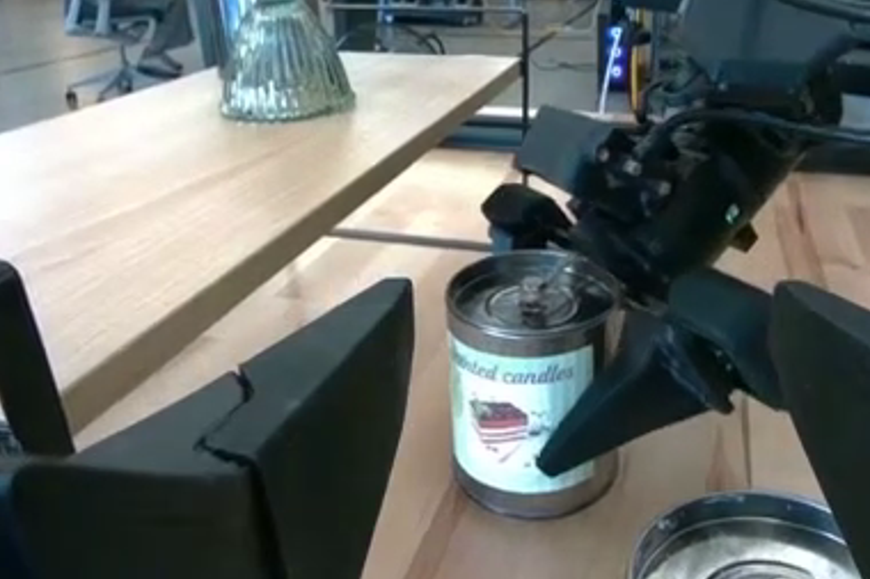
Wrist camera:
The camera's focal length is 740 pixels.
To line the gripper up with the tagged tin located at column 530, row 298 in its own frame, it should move 1.0cm to the left and 9.1cm down.
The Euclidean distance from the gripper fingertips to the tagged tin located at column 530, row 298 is 19.2cm.
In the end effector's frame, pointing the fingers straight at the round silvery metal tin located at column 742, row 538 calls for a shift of 5.8cm to the right and 13.2cm down.
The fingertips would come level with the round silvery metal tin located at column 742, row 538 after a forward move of 8.6cm.
